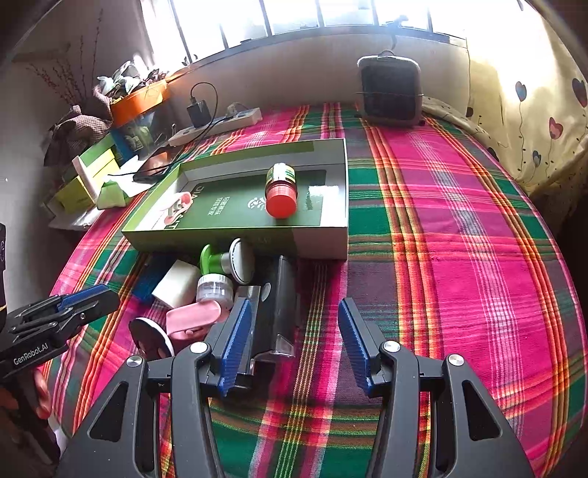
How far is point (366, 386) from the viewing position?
2.58 inches

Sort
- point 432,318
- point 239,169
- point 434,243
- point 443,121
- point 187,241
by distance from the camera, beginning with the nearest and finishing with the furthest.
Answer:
point 432,318 → point 434,243 → point 187,241 → point 239,169 → point 443,121

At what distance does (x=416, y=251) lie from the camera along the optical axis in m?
0.161

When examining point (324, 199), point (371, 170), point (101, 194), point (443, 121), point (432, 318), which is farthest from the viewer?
point (443, 121)

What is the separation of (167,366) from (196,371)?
0.054 ft

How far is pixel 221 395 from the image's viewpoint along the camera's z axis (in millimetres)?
63

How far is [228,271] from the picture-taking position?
0.517ft

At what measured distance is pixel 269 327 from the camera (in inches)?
4.68

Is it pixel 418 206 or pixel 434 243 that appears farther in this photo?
pixel 418 206

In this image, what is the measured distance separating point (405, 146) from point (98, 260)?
491 millimetres

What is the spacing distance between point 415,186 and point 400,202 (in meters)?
0.038

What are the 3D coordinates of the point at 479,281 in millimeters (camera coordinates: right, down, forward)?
(144, 27, 129)

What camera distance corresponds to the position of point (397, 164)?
246 mm

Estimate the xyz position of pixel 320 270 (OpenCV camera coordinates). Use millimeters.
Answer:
(21, 18, 168)

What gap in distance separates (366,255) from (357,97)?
1.086ft

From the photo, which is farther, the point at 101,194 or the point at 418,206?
the point at 101,194

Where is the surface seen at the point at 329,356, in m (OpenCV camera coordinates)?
(0.023, 0.067, 0.126)

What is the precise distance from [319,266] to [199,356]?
0.118m

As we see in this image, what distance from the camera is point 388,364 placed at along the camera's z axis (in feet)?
0.228

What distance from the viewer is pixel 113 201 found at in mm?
322

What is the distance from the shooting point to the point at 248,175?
284 millimetres

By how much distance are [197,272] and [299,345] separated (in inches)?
3.85

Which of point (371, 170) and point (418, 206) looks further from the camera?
point (371, 170)
